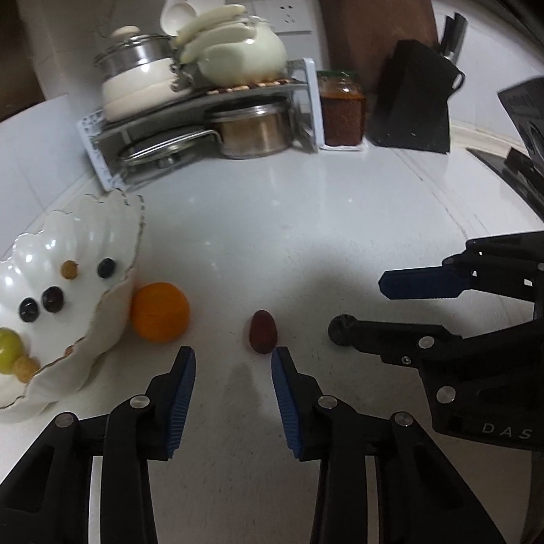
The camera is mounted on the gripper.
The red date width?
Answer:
2 centimeters
